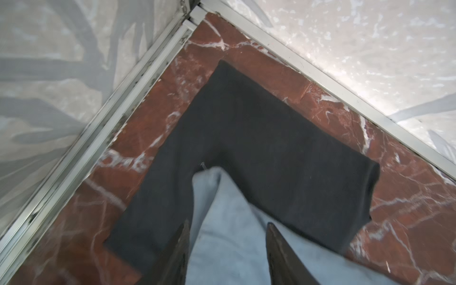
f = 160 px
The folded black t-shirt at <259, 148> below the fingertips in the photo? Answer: no
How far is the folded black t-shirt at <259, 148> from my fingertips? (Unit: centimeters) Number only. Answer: 11.6
